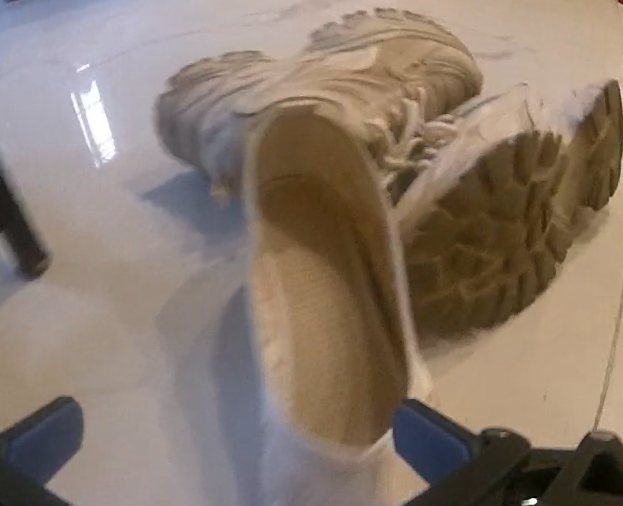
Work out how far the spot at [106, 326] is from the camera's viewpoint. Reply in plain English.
The spot at [106, 326] has a depth from the camera of 25.7 cm.

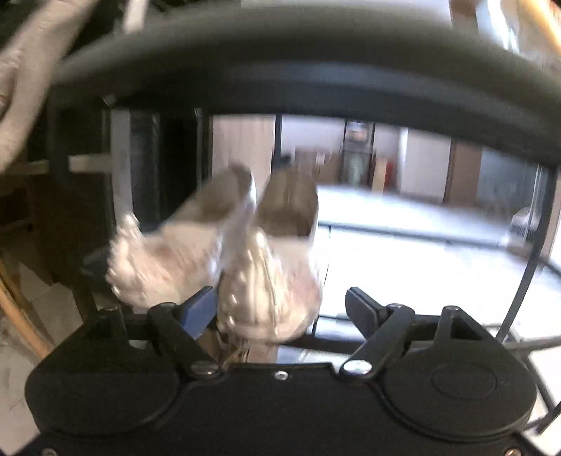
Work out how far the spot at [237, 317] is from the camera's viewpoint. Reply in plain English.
The spot at [237, 317] has a depth from the camera of 14.9 cm.

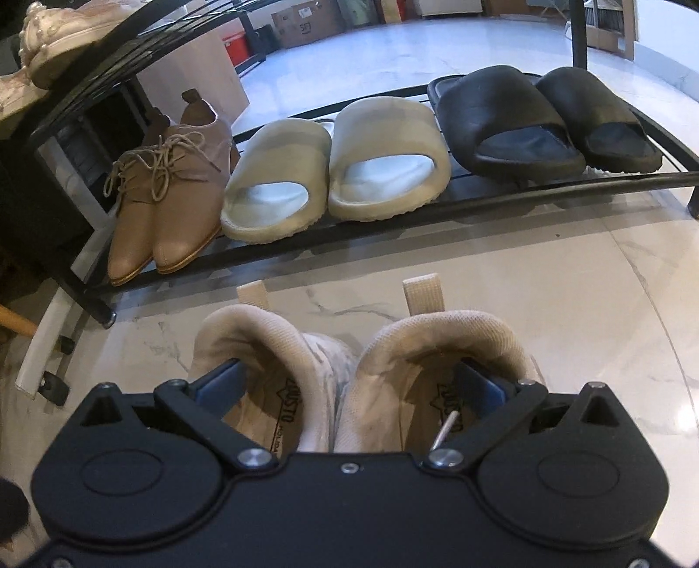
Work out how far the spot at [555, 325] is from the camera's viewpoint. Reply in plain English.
The spot at [555, 325] has a depth from the camera of 20.2 cm.

